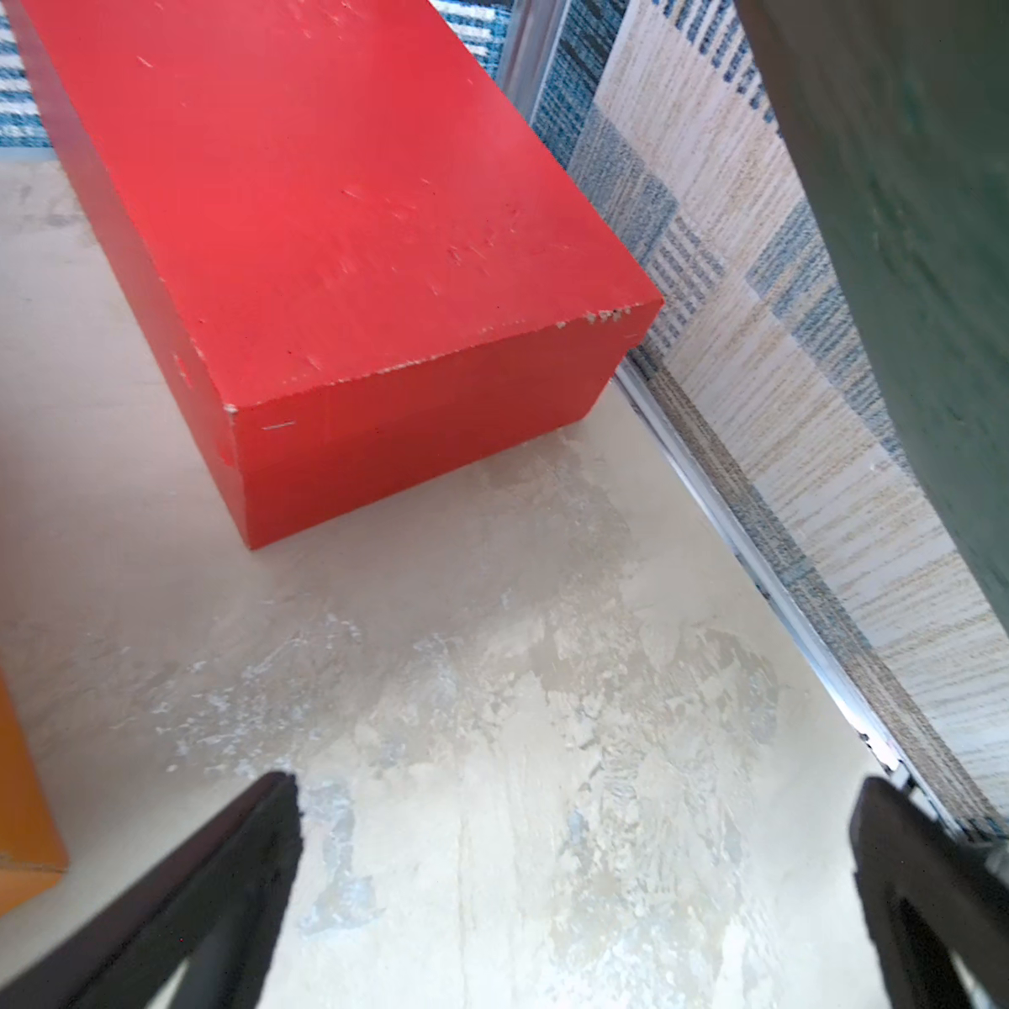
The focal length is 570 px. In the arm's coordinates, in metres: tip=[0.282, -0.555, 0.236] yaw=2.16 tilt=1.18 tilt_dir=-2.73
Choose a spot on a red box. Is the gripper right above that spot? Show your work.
Red box: at (391, 299)
Going straight down, the gripper lands at: (388, 908)
Error right in the picture: about -0.062 m
Error up in the picture: about 0.206 m
Picture right, in the arm's axes = (cos(yaw), sin(yaw)) = (cos(2.16), sin(2.16)) = (-0.556, 0.831)
Picture up, in the arm's axes = (-sin(yaw), cos(yaw)) = (-0.831, -0.556)
Move = error right * picture right + error up * picture up = -0.062 * (-0.556, 0.831) + 0.206 * (-0.831, -0.556) = (-0.137, -0.166) m
New position = tip + move = (0.282, -0.555) + (-0.137, -0.166) = (0.145, -0.721) m
Distance to move = sqrt((-0.137)^2 + (-0.166)^2) = 0.215 m
Lined up (within 0.02 m)? 0.215 >= 0.02, so no
